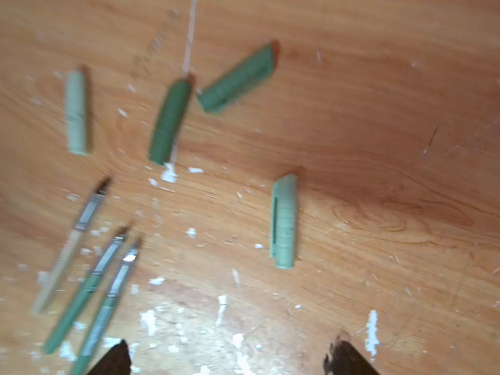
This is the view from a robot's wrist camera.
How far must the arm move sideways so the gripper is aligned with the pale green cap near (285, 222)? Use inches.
right by 1.5 inches
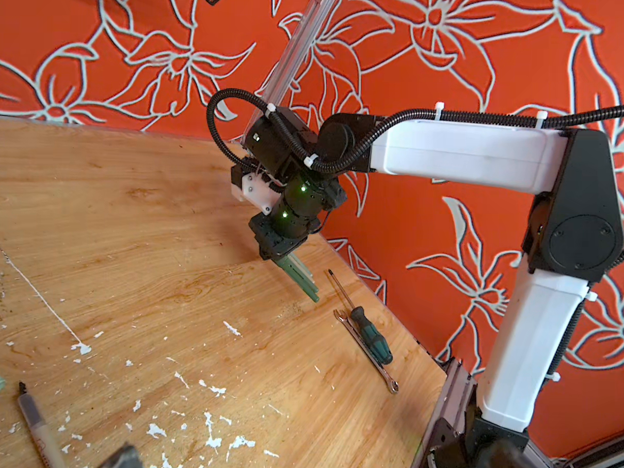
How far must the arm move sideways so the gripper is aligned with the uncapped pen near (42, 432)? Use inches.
left by 8.4 inches
